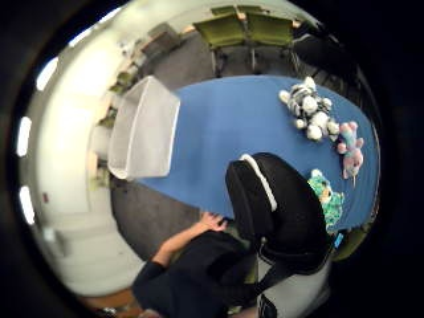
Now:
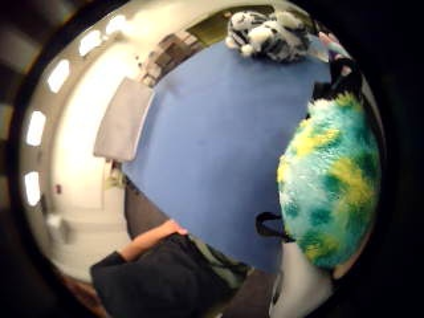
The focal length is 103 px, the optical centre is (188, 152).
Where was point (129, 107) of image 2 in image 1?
[160, 121]
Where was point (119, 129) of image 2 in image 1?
[155, 145]
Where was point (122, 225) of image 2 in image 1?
[111, 226]
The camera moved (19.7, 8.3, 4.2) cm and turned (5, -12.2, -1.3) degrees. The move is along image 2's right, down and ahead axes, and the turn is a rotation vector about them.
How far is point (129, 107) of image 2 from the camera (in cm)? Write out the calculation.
Match in image 1: (160, 121)
Lens distortion: too large to triangulate
Depth by eye ≈ 32.4 cm
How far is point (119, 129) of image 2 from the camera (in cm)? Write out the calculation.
Match in image 1: (155, 145)
Lens distortion: too large to triangulate
Depth by eye ≈ 30.5 cm
